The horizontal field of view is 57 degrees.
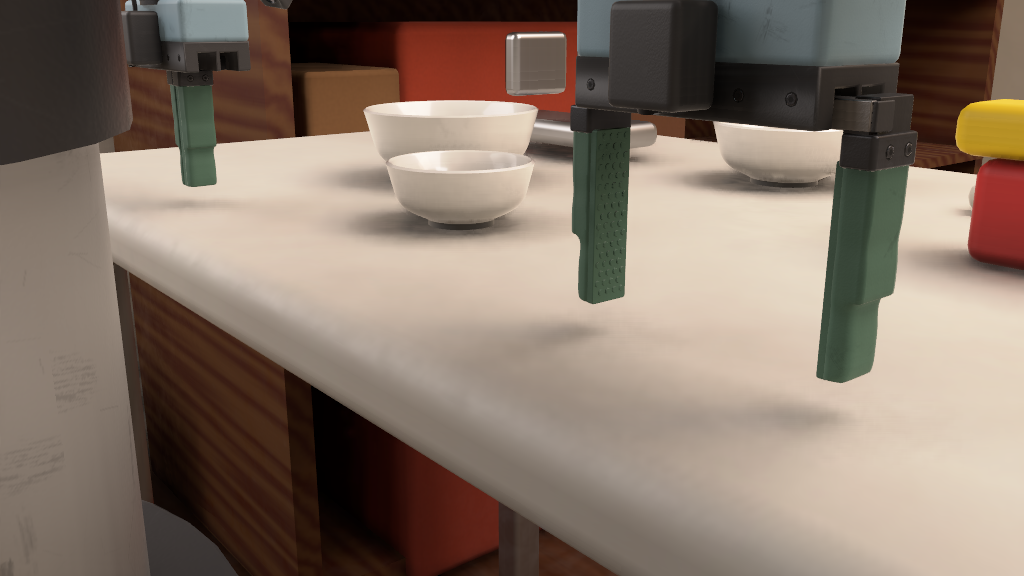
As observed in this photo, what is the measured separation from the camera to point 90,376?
0.316 feet

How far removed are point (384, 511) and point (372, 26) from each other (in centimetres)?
80.3

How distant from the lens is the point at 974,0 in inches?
96.35

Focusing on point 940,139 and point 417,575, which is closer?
point 417,575

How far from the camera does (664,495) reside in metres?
0.289

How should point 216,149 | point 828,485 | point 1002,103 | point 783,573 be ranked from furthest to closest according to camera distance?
point 216,149 → point 1002,103 → point 828,485 → point 783,573

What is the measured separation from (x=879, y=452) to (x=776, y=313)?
149 mm

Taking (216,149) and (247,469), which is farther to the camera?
(247,469)

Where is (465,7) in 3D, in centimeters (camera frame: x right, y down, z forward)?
(-10.5, -63.6, 213.1)

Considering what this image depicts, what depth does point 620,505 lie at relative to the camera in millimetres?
299

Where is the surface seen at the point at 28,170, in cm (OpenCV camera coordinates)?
(-4.3, -1.1, 8.4)

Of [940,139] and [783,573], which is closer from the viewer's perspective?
[783,573]

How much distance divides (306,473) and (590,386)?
111.6 centimetres

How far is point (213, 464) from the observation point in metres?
1.644

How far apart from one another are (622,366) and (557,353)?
30mm

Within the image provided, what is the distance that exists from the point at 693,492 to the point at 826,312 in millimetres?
81

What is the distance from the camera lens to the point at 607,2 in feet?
1.151

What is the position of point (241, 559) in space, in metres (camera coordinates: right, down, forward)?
(-0.465, 0.467, 1.616)

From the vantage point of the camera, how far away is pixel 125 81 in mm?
100

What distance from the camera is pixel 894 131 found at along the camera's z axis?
29.7cm

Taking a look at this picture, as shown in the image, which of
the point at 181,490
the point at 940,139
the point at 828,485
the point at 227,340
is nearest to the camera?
the point at 828,485

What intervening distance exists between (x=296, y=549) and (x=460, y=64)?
2.649 feet

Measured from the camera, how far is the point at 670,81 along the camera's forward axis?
307mm
